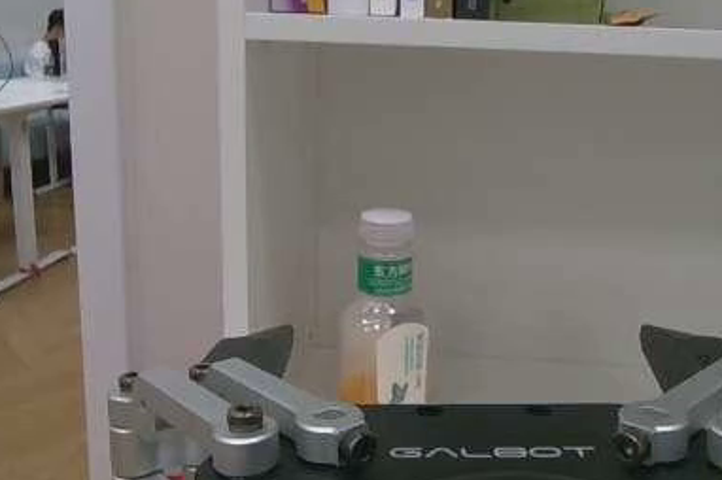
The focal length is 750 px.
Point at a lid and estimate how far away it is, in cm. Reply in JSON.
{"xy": [382, 225], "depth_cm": 53.2}
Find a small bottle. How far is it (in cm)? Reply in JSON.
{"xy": [382, 333], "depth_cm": 53.7}
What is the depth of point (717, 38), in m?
0.475
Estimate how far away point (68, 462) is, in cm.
184.6
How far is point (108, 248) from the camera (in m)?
0.791
